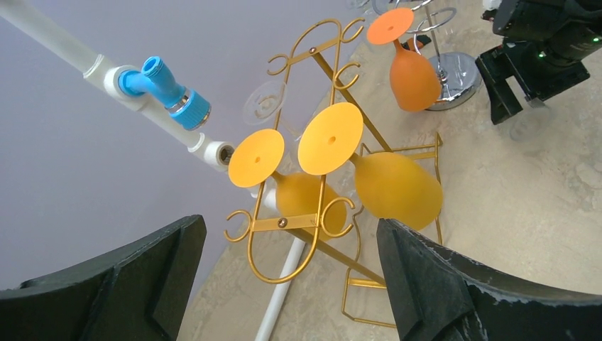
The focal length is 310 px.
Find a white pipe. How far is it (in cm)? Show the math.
Position in the image: (69, 55)
Edge pixels: (39, 43), (53, 22)
Size in pixels = sqrt((53 - 39)^2 + (43 - 22)^2) = 25 px
True size: about 2.5 cm
Distance from the camera = focal length * true size / size in pixels = 310 * 2.5 / 25 = 31.0 cm
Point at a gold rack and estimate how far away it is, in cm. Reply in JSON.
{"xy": [291, 224], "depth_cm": 27.7}
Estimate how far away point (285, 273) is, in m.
0.618
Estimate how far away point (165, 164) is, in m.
0.624
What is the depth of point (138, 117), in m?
0.569
